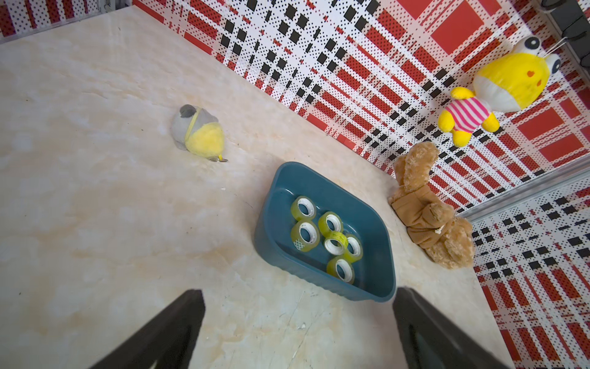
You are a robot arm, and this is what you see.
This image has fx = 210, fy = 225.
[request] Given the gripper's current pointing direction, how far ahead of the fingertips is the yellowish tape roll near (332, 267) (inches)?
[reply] Something like 7.5in.
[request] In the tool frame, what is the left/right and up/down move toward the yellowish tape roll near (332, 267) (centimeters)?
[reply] It's 5.9cm to the right and 19.1cm down.
